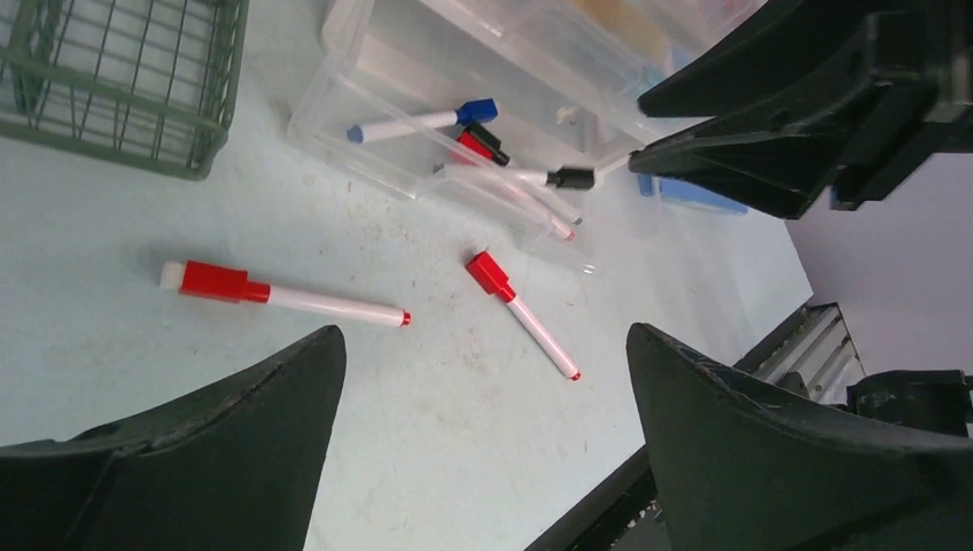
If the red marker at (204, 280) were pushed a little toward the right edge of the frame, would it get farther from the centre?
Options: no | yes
no
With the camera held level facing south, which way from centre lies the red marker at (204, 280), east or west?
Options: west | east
east
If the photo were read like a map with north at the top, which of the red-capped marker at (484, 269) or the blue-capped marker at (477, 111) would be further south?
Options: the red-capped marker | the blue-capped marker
the red-capped marker
